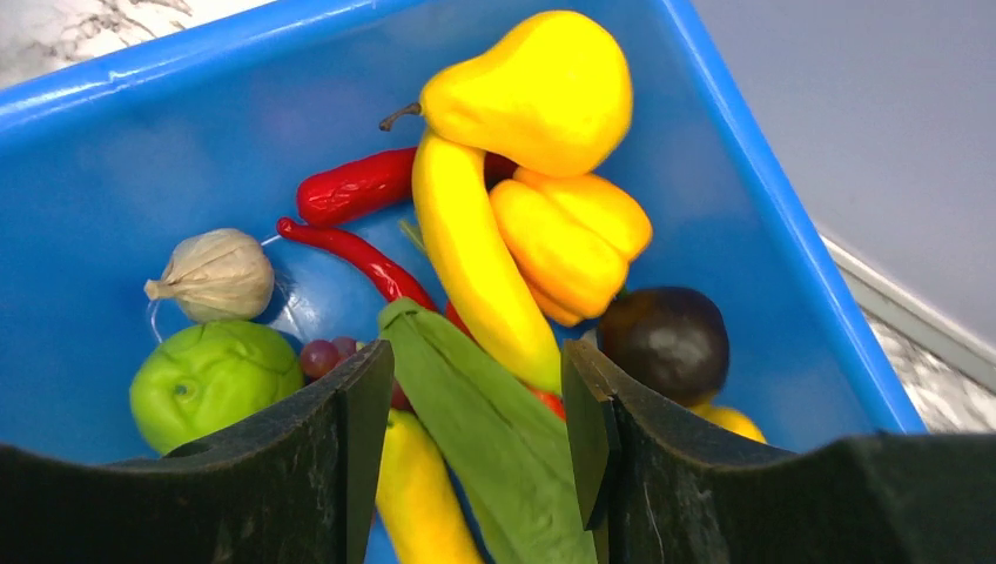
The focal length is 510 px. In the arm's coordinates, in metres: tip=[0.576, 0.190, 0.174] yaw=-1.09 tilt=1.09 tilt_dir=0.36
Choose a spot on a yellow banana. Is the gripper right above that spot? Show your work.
Yellow banana: pixel (468, 253)
Spot straight below the gripper: (446, 360)
Error right in the image ~ 0.008 m
Error up in the image ~ 0.047 m
Image right, in the arm's axes = (cos(yaw), sin(yaw)) = (cos(-1.09), sin(-1.09)) = (0.462, -0.887)
Image up, in the arm's axes = (-sin(yaw), cos(yaw)) = (0.887, 0.462)
Move = error right * image right + error up * image up = 0.008 * (0.462, -0.887) + 0.047 * (0.887, 0.462) = (0.045, 0.015) m
Target = tip + move = (0.576, 0.190) + (0.045, 0.015) = (0.621, 0.205) m
Distance to move = sqrt(0.045**2 + 0.015**2) = 0.047 m
Lined up (within 0.02 m)? 0.047 >= 0.02, so no
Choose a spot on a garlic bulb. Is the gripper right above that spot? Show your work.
Garlic bulb: pixel (216, 279)
Spot straight below the gripper: (446, 360)
Error right in the image ~ -0.101 m
Error up in the image ~ 0.037 m
Image right, in the arm's axes = (cos(yaw), sin(yaw)) = (cos(-1.09), sin(-1.09)) = (0.462, -0.887)
Image up, in the arm's axes = (-sin(yaw), cos(yaw)) = (0.887, 0.462)
Move = error right * image right + error up * image up = -0.101 * (0.462, -0.887) + 0.037 * (0.887, 0.462) = (-0.014, 0.107) m
Target = tip + move = (0.576, 0.190) + (-0.014, 0.107) = (0.562, 0.297) m
Distance to move = sqrt((-0.014)**2 + 0.107**2) = 0.108 m
Lined up (within 0.02 m)? 0.108 >= 0.02, so no
